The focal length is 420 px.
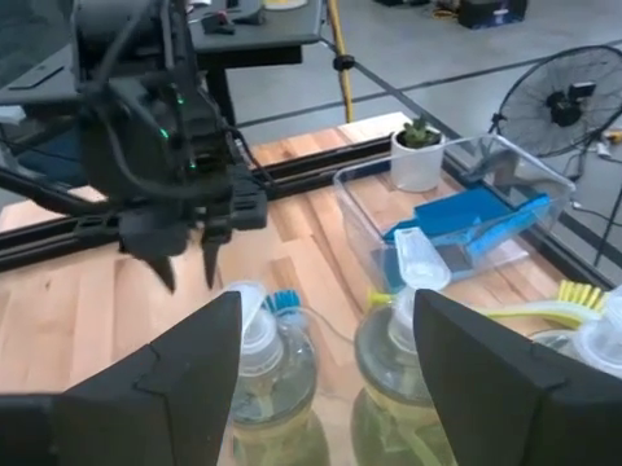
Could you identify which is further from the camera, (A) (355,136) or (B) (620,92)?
(B) (620,92)

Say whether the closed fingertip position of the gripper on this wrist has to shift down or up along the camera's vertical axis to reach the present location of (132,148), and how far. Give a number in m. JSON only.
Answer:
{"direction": "up", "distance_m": 0.077}

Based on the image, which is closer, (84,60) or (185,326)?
(185,326)

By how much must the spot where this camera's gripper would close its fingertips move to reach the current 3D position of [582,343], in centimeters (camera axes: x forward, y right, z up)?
(7.0, 10.8, -2.7)

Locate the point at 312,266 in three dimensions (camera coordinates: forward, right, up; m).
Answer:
(0.548, 0.002, -0.043)

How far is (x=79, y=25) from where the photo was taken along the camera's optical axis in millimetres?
308

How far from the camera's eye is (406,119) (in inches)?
33.53

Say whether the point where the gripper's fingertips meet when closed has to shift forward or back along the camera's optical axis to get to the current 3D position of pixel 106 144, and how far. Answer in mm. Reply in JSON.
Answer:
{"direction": "forward", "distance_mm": 165}

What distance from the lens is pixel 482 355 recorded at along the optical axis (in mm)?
75

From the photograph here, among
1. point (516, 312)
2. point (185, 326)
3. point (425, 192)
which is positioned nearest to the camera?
point (185, 326)

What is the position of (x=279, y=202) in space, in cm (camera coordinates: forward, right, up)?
(66.0, -5.1, 4.8)

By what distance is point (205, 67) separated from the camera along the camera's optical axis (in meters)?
0.875

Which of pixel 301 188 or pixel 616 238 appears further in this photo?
pixel 616 238

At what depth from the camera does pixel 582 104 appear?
6.238ft

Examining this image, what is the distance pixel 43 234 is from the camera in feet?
2.019

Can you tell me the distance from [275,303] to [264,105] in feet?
9.191

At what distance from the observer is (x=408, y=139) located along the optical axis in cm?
63.3

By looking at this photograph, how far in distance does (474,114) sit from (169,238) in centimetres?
276.1

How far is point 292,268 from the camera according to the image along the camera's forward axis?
0.548 m

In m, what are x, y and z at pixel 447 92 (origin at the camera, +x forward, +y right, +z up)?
(3.005, 0.962, 0.993)

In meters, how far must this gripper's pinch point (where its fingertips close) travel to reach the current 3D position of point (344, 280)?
0.420

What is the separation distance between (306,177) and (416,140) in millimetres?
180

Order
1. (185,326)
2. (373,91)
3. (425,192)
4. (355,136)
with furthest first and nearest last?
(373,91), (355,136), (425,192), (185,326)

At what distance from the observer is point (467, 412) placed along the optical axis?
3.22 inches

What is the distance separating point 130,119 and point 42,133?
1.630 m

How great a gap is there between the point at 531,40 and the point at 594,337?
4.248 meters
